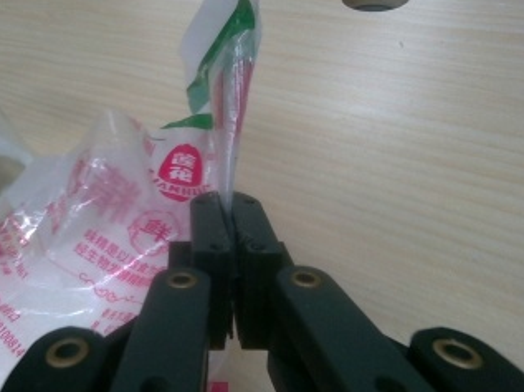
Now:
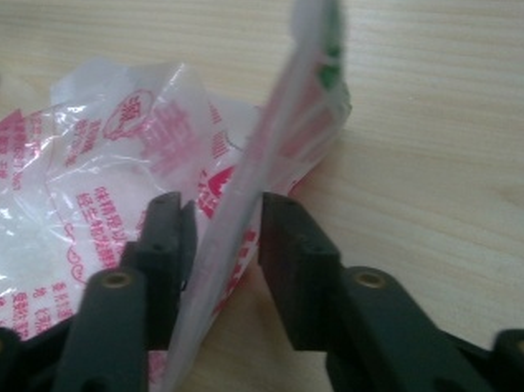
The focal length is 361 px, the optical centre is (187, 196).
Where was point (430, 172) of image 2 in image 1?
hidden
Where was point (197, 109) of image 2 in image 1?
moved
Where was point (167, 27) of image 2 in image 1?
hidden
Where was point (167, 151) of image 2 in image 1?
moved
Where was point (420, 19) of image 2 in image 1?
[462, 164]
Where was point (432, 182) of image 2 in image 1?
hidden
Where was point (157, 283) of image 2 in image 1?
on the gripper
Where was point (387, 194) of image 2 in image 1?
hidden
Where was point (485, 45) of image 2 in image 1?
out of view
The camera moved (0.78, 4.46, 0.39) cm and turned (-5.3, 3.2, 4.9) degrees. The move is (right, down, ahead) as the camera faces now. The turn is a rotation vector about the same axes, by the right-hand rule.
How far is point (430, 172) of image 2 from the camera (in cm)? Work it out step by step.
Same point in image 1: hidden, so can't triangulate
Estimated depth ≈ 13.3 cm
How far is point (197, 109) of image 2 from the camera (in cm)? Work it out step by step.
Same point in image 1: it moved, so can't triangulate
Estimated depth ≈ 13.3 cm
